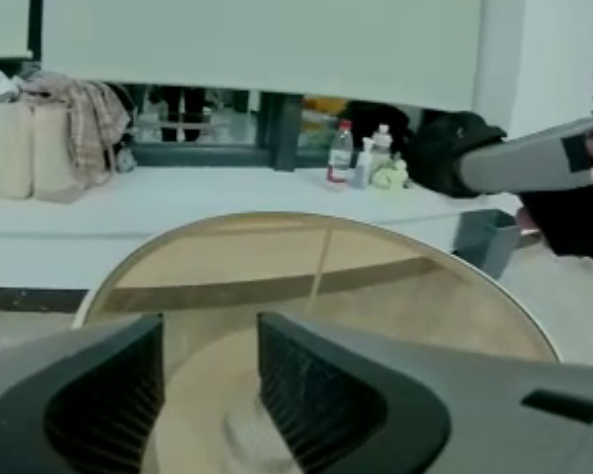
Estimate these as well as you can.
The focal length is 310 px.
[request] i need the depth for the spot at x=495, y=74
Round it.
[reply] 121 cm.
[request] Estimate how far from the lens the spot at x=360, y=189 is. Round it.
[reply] 107 cm.
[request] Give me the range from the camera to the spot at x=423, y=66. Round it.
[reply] 113 cm.
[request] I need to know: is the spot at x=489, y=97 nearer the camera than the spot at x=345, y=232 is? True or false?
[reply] False.
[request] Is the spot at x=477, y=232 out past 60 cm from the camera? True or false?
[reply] True.
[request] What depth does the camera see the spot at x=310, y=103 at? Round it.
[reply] 125 cm.
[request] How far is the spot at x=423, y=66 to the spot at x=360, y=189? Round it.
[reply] 60 cm.
